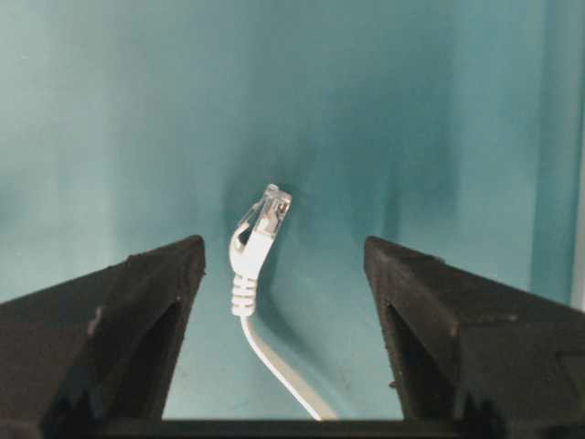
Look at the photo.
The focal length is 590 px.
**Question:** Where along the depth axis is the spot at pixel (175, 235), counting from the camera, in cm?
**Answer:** I'd say 18.0 centimeters.

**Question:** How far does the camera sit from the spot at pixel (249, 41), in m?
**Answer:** 0.168 meters, roughly.

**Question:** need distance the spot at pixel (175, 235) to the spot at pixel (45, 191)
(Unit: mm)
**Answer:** Estimated: 42 millimeters.

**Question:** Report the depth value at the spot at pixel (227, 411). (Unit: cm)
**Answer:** Estimated at 18.8 centimeters.

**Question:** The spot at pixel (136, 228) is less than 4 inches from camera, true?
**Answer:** no

